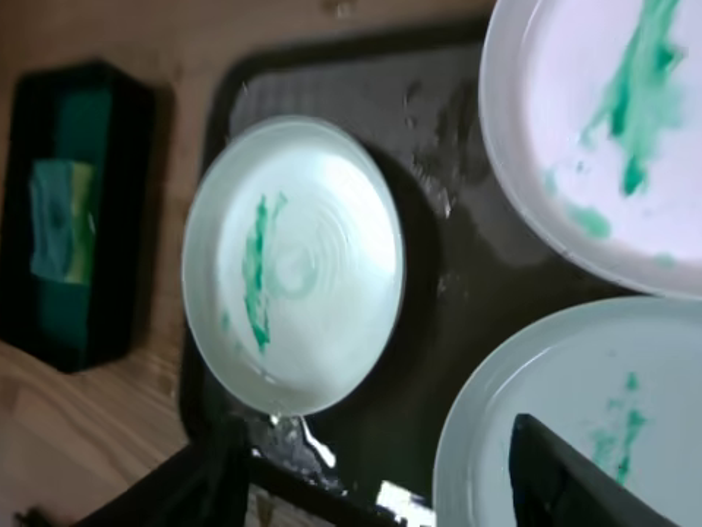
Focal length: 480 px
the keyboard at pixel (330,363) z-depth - No keyboard visible.
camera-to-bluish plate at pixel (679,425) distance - 19 cm.
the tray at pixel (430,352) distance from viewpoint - 26 cm.
